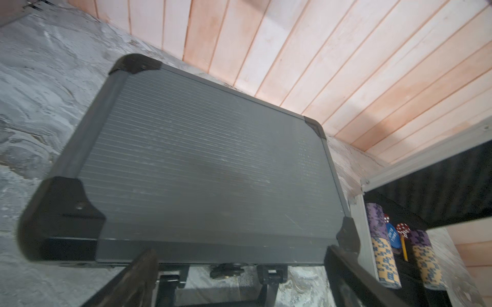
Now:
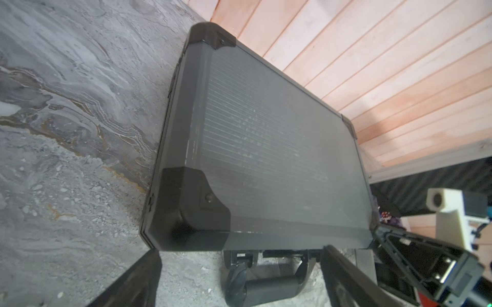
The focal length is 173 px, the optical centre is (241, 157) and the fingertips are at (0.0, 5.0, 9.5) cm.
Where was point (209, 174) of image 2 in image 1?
[89, 182]
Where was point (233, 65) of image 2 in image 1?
[153, 85]
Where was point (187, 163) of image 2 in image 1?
[61, 173]
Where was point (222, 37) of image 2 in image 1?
[143, 63]
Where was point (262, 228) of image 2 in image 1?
[149, 235]
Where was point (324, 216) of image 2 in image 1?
[255, 222]
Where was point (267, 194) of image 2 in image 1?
[167, 200]
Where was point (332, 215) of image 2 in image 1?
[269, 222]
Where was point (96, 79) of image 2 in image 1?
[58, 115]
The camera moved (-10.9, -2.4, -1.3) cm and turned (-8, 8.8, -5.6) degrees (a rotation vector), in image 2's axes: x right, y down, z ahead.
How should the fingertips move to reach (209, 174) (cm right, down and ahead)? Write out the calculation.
Same point in image 1: (89, 182)
Lens distortion: small
Without the rotation = (89, 182) rotated by (8, -8.8, 5.6) degrees = (34, 141)
Parallax in x = 34 - 209 = -175 px
Pixels from centre = 34 - 241 = -207 px
Depth = (focal length * move right - pixels from centre * move ahead) / parallax = (173 * (-10.9) - (-207) * (-1.3)) / (-175) = (-1885.7 - 269.1) / (-175) = -2154.8 / (-175) = 12.3 cm
Right of the camera = (x - centre x) * depth / focal length = (209 - 241) * 12.3 / 173 = -2.3 cm
Down from the camera = (y - centre y) * depth / focal length = (174 - 157) * 12.3 / 173 = 1.2 cm
From the fingertips = (right, down, depth) - fingertips = (-2.3, 1.2, 12.3) - (0.0, 5.0, 9.5) = (-2.3, -3.8, 2.8) cm
Would closing now pinch that exact spot? no
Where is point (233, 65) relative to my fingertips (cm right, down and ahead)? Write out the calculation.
Same point in image 1: (153, 85)
Lens distortion: small
Without the rotation = (153, 85) rotated by (8, -8.8, 5.6) degrees = (118, 34)
Parallax in x = 118 - 233 = -115 px
Pixels from centre = 118 - 241 = -123 px
Depth = (focal length * move right - pixels from centre * move ahead) / parallax = (173 * (-10.9) - (-123) * (-1.3)) / (-115) = (-1885.7 - 159.9) / (-115) = -2045.6 / (-115) = 17.8 cm
Right of the camera ≈ -0.9 cm
Down from the camera ≈ -8.9 cm
From the fingertips = (right, down, depth) - fingertips = (-0.9, -8.9, 17.8) - (0.0, 5.0, 9.5) = (-0.9, -13.9, 8.3) cm
Would closing now pinch that exact spot? no
